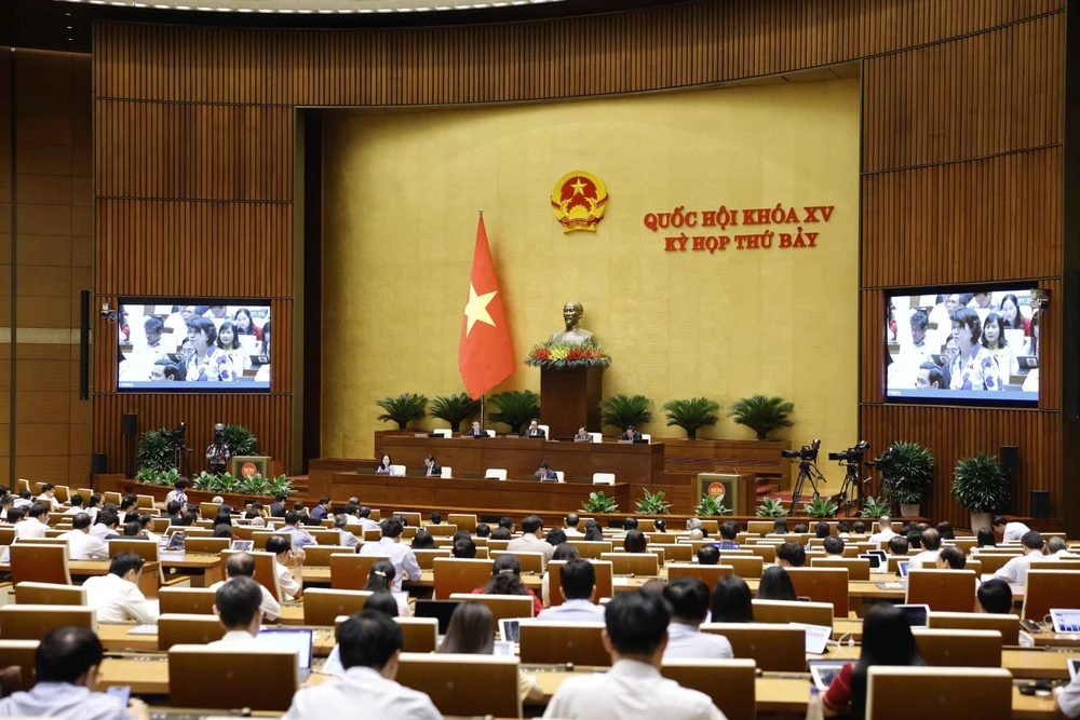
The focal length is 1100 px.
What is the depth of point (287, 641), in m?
4.473
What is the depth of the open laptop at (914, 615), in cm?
531.6
